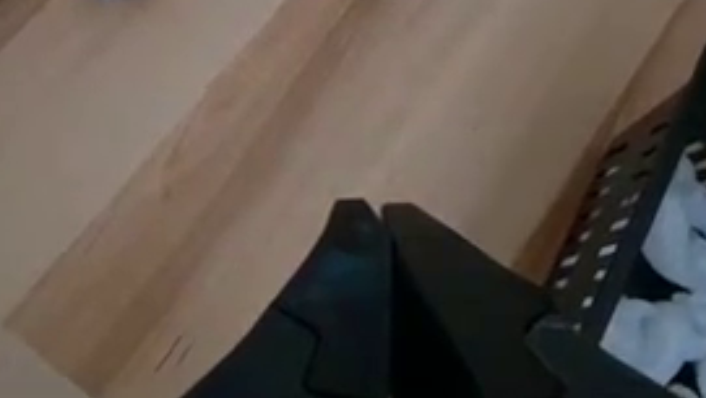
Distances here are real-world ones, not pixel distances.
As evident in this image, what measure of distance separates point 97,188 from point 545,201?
121 mm

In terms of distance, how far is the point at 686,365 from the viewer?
0.24 metres

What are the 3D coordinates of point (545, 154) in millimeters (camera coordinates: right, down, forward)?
(54, -13, 242)

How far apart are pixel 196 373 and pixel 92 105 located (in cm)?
7.0

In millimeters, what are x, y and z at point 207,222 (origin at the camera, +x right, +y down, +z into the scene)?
(-36, 5, 210)

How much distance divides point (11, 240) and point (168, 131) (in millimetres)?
45

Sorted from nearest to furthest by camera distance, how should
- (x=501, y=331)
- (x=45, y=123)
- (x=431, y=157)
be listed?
(x=501, y=331), (x=45, y=123), (x=431, y=157)

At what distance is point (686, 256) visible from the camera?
0.763 feet

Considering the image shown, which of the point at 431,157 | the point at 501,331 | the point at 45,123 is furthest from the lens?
the point at 431,157

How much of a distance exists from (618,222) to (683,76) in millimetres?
84

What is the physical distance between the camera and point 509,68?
0.24 meters

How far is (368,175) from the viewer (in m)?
0.23

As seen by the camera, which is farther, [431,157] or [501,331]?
[431,157]

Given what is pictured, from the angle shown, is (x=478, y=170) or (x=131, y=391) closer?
(x=131, y=391)

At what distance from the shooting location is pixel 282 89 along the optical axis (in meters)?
0.22

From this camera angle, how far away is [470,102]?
236 millimetres

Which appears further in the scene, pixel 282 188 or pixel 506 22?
pixel 506 22

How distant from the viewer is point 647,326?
0.758 ft

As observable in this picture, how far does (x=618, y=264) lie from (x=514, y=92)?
0.07m

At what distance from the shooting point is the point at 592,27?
0.825ft

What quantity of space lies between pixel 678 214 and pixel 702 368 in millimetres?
43

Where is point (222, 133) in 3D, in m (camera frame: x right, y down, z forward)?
(-0.033, -0.017, 0.214)

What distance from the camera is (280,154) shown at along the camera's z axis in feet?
0.71
